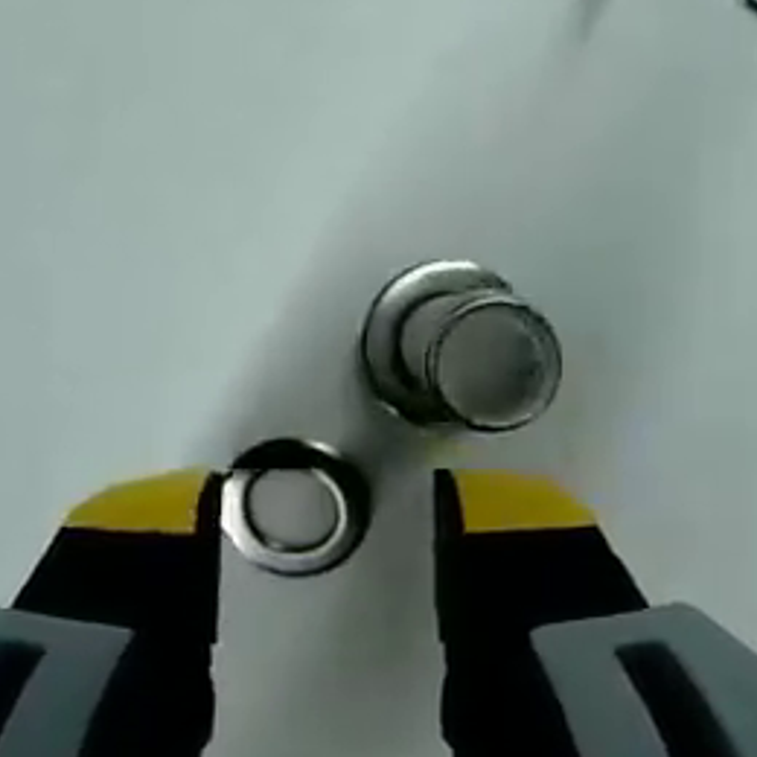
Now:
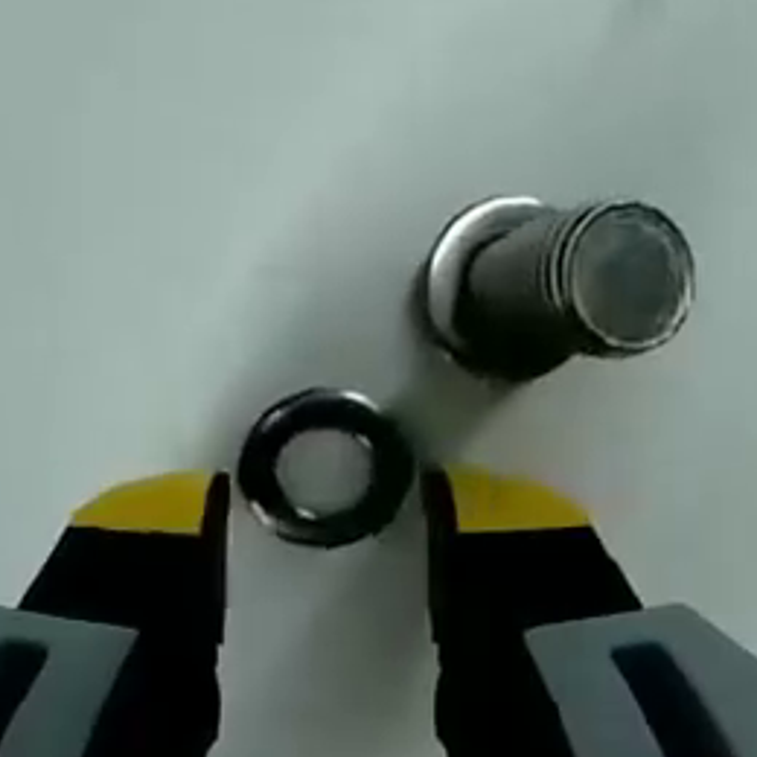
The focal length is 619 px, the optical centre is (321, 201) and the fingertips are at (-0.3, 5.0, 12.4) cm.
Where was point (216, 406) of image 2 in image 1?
[201, 436]
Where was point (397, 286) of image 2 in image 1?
[346, 342]
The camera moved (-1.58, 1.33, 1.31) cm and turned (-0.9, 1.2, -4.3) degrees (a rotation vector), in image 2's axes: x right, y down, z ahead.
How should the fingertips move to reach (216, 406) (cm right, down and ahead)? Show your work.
Same point in image 1: (201, 436)
Lens distortion: too large to triangulate
Estimated depth ≈ 12.9 cm
Right of the camera ≈ -2.3 cm
Down from the camera ≈ 4.5 cm
Offset = (right, down, depth) - fingertips = (-2.3, 4.5, 12.9) - (-0.3, 5.0, 12.4) = (-2.0, -0.5, 0.5) cm
Between the fingers? maybe
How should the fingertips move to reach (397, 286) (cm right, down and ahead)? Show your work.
Same point in image 1: (346, 342)
Lens distortion: small
With the camera's turn undone = (346, 342) rotated by (0.9, -1.2, 4.3) degrees = (323, 333)
Shift in x = 323 - 397 = -74 px
Pixels from centre = 323 - 321 = 2 px
Depth = (focal length * move right - pixels from centre * move ahead) / shift = (619 * (-1.58) - 2 * 1.31) / (-74) = (-978.02 - 2.62) / (-74) = -980.64 / (-74) = 13.3 cm
Right of the camera = (x - centre x) * depth / focal length = (397 - 321) * 13.3 / 619 = 1.6 cm
Down from the camera = (y - centre y) * depth / focal length = (286 - 201) * 13.3 / 619 = 1.8 cm
Offset = (right, down, depth) - fingertips = (1.6, 1.8, 13.3) - (-0.3, 5.0, 12.4) = (1.9, -3.2, 0.9) cm
Between the fingers? no
